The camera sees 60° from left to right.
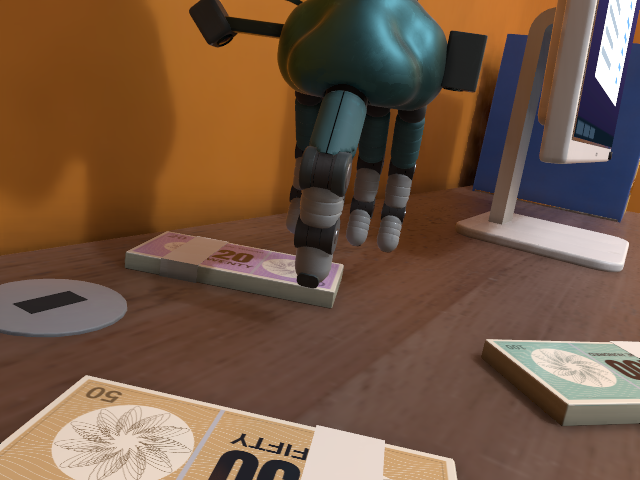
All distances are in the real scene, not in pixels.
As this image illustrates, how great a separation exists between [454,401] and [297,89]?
0.196 meters

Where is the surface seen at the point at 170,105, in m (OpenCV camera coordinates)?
(-0.121, -0.109, 0.448)

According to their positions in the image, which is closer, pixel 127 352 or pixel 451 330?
pixel 127 352

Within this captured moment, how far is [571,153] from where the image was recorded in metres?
0.468

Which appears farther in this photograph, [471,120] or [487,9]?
[471,120]

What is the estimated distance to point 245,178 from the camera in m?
0.556

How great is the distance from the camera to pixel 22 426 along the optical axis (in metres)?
0.174

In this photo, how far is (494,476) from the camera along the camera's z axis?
0.681 feet

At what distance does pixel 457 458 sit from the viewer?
0.705 feet

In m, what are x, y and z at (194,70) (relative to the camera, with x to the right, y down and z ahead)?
(-0.105, -0.141, 0.460)

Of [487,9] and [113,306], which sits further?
[487,9]

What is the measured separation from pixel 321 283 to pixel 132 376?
0.152 m

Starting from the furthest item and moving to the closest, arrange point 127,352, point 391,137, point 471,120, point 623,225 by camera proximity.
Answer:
point 471,120 > point 623,225 > point 391,137 > point 127,352

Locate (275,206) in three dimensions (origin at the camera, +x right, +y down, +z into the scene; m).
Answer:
(-0.050, -0.037, 0.615)

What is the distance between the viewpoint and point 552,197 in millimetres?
1090

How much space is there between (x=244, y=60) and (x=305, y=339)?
1.017ft

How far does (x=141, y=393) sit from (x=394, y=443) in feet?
0.325

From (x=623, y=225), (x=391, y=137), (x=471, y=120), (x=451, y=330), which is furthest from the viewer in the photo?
(x=471, y=120)

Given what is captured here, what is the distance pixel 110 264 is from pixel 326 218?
0.168 metres

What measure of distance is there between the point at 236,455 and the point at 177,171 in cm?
33.7

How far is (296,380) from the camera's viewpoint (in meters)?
0.255

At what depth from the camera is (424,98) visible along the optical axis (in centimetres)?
31.4

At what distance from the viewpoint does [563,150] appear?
0.448 m
